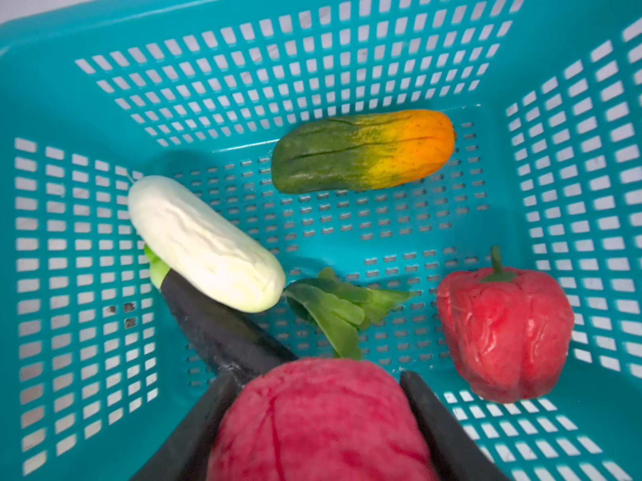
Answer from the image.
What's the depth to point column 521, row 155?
about 196 millimetres

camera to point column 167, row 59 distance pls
about 151 millimetres

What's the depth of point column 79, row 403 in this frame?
about 158 millimetres

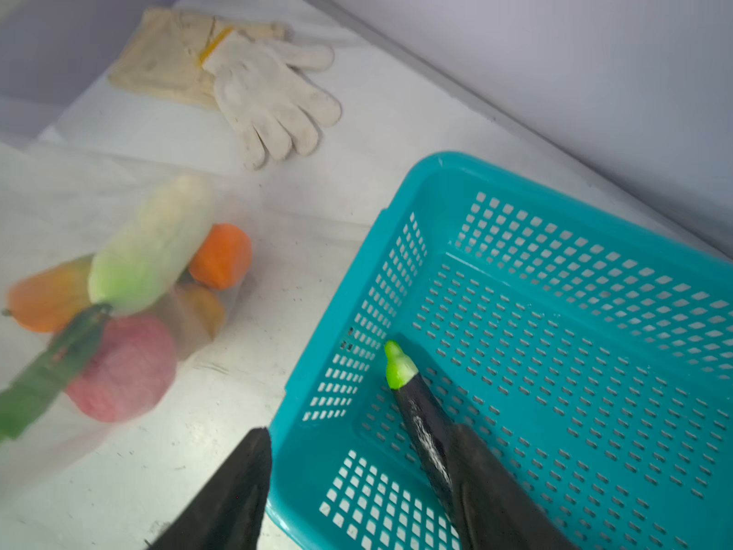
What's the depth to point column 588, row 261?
about 232 millimetres

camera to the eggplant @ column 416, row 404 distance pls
about 262 millimetres

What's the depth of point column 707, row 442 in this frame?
about 261 millimetres

